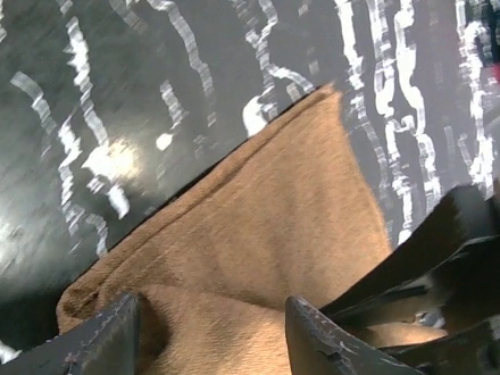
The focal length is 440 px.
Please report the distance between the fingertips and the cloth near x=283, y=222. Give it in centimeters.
9.7
